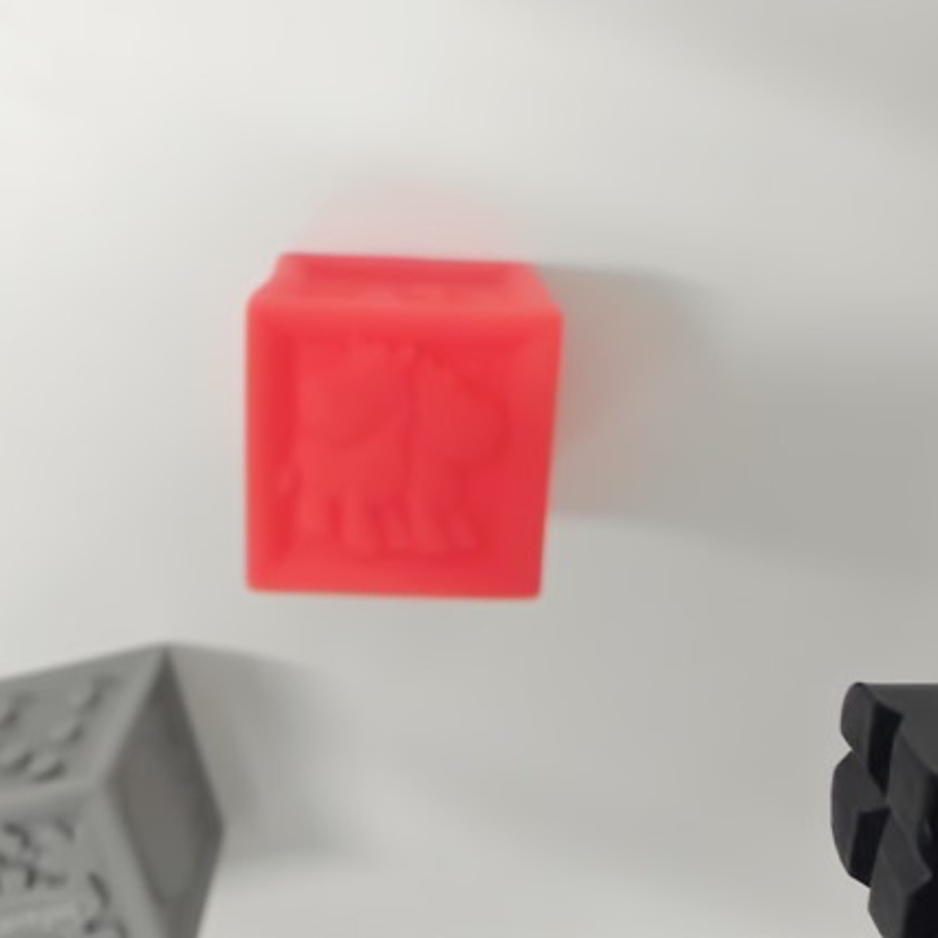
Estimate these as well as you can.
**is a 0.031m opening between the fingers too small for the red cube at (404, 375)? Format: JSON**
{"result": true}

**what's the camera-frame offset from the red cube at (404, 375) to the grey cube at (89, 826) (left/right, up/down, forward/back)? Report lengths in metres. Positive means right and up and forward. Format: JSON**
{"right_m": -0.061, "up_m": -0.086, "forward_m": 0.026}

